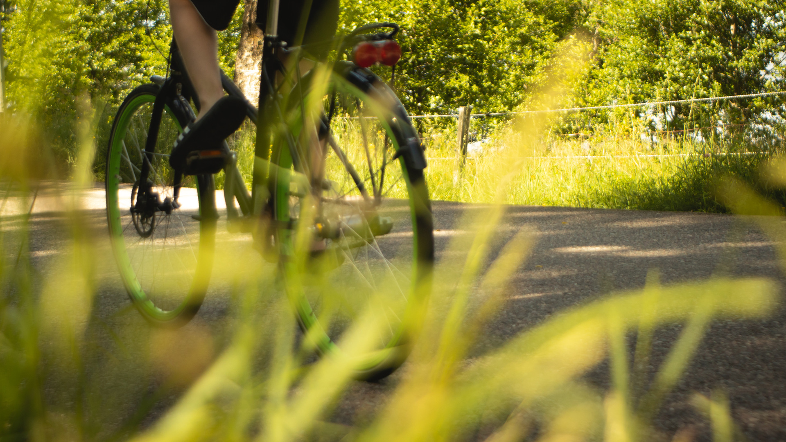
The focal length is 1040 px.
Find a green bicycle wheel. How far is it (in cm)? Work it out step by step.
Location: (353, 222)
Edges: (336, 66), (369, 377)
Size in the image = √((369 - 336)² + (377 - 66)²) = 313 px
True size ≈ 67.2 cm
Distance from the camera = focal length × true size / size in the image = 1040 × 67.2 / 313 = 223.3 cm
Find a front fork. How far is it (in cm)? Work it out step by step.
Location: (144, 182)
Edges: (150, 215), (170, 77)
Size in the image = √((170 - 150)² + (215 - 77)²) = 139 px
True size ≈ 39.0 cm
Distance from the camera = focal length × true size / size in the image = 1040 × 39.0 / 139 = 291.8 cm
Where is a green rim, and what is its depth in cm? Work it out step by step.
Location: (289, 251)
Edges: (334, 72), (357, 370)
Size in the image = √((357 - 334)² + (370 - 72)²) = 299 px
True size ≈ 68.9 cm
Distance from the camera = focal length × true size / size in the image = 1040 × 68.9 / 299 = 239.7 cm
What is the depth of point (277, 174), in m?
2.494
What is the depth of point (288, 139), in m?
2.364
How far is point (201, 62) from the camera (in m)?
2.563
